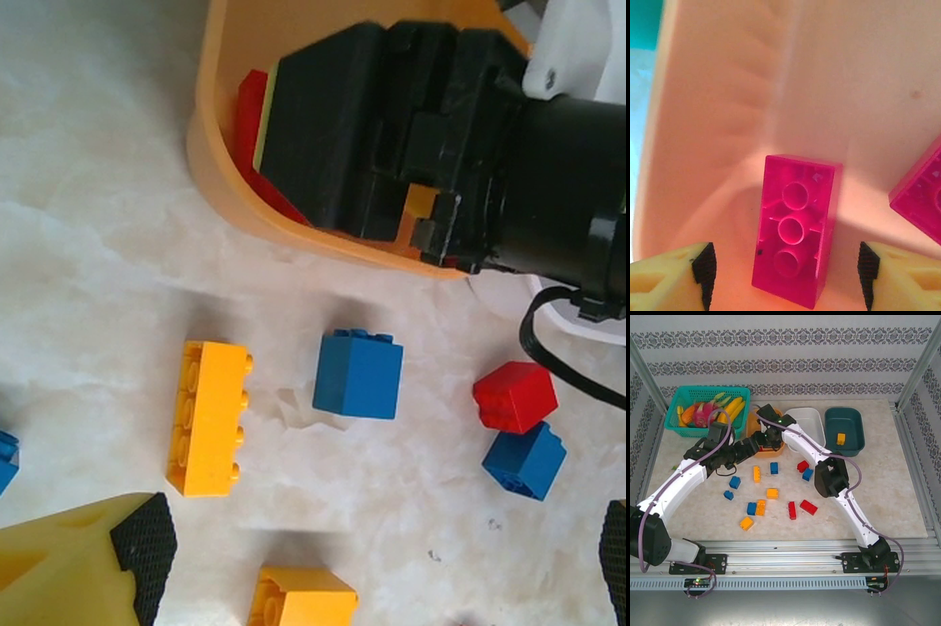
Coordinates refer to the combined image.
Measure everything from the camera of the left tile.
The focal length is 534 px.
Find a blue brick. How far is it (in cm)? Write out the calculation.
Location: (358, 375)
Endpoints: (352, 417), (364, 330)
Span in the image = sqrt((364 - 352)^2 + (417 - 330)^2) = 88 px
Real span ≈ 4.3 cm
Depth = focal length * real span / span in the image = 534 * 4.3 / 88 = 26.1 cm
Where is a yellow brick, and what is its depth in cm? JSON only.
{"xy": [212, 416], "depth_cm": 21.9}
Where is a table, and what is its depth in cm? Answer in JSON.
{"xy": [68, 271], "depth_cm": 21.8}
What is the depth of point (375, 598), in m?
0.301
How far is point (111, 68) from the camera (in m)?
0.227
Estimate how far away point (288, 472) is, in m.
0.272
